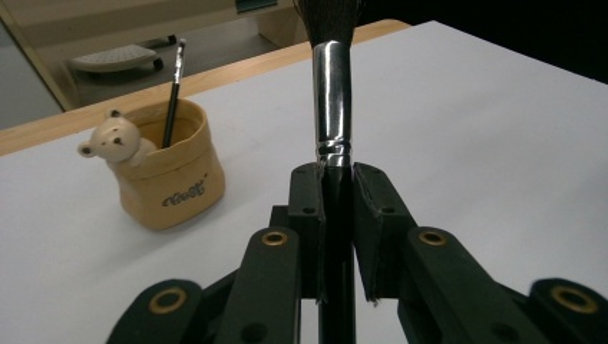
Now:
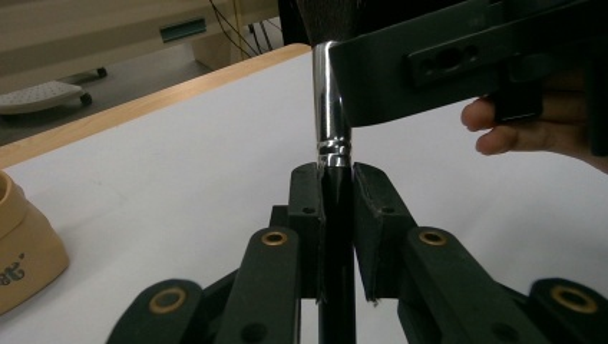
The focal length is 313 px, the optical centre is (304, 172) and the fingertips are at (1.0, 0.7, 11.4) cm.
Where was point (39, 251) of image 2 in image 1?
[213, 174]
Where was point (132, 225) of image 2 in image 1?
[270, 167]
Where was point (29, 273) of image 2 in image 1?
[207, 190]
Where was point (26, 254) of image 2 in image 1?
[208, 174]
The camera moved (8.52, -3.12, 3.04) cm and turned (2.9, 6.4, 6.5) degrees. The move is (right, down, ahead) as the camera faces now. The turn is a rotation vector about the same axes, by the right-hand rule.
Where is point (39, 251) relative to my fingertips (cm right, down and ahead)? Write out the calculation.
In image 1: (213, 174)
Lens distortion: small
With the camera's turn undone = (213, 174) rotated by (-2.9, -6.4, -6.5) degrees = (175, 203)
Parallax in x = 175 − 39 = 136 px
Pixels from centre = 175 − 304 = -129 px
Depth = (focal length × move right − pixels from centre × move ahead) / parallax = (313 × 8.52 − (-129) × 3.04) / 136 = (2666.76 − (-392.16)) / 136 = 3058.92 / 136 = 22.5 cm
Right of the camera ≈ -19.3 cm
Down from the camera ≈ 5.8 cm
From the fingertips = (right, down, depth) − fingertips = (-19.3, 5.8, 22.5) − (1.0, 0.7, 11.4) = (-20.3, 5.1, 11.1) cm
Between the fingers? no
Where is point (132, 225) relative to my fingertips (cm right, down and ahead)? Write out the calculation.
In image 1: (270, 167)
Lens distortion: small
With the camera's turn undone = (270, 167) rotated by (-2.9, -6.4, -6.5) degrees = (235, 189)
Parallax in x = 235 − 132 = 103 px
Pixels from centre = 235 − 304 = -69 px
Depth = (focal length × move right − pixels from centre × move ahead) / parallax = (313 × 8.52 − (-69) × 3.04) / 103 = (2666.76 − (-209.76)) / 103 = 2876.52 / 103 = 27.9 cm
Right of the camera = (x − centre x) × depth / focal length = (132 − 304) × 27.9 / 313 = -15.3 cm
Down from the camera = (y − centre y) × depth / focal length = (225 − 172) × 27.9 / 313 = 4.7 cm
From the fingertips = (right, down, depth) − fingertips = (-15.3, 4.7, 27.9) − (1.0, 0.7, 11.4) = (-16.3, 4.0, 16.5) cm
Between the fingers? no
